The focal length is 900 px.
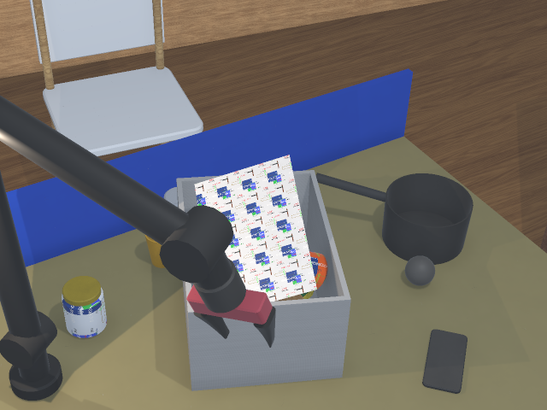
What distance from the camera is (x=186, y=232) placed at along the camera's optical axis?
4.000 feet

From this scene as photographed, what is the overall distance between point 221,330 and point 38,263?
74.8 centimetres

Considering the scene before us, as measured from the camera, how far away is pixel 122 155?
11.403 ft

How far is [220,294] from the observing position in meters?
1.293

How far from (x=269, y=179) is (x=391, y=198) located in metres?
0.431

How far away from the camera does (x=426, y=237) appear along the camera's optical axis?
2004 mm

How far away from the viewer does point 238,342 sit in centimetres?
168.7

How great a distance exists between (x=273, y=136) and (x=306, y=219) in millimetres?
281

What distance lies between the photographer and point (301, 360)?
68.58 inches

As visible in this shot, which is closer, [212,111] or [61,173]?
[61,173]

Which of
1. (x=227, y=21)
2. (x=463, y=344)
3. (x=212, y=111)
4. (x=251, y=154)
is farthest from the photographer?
(x=227, y=21)

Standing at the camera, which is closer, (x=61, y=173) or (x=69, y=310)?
(x=61, y=173)

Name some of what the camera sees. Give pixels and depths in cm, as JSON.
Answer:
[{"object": "ball", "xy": [420, 270], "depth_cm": 196.0}]

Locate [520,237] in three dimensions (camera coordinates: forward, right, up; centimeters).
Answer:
(214.2, 59.1, -7.7)

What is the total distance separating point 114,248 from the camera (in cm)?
207.3

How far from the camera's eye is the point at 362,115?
234.3 centimetres

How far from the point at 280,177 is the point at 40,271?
606mm

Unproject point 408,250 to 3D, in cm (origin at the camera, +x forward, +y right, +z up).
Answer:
(204.5, 30.7, -10.4)
